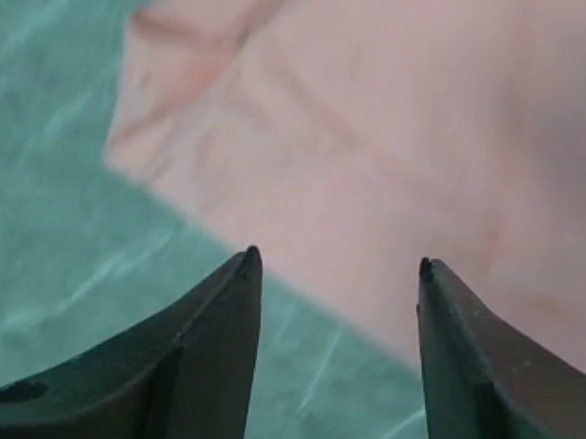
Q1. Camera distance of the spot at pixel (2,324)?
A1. About 13.8in

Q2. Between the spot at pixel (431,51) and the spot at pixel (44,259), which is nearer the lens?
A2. The spot at pixel (431,51)

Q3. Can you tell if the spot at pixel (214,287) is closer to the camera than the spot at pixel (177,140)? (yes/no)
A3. Yes

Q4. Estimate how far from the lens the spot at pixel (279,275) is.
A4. About 11.7in

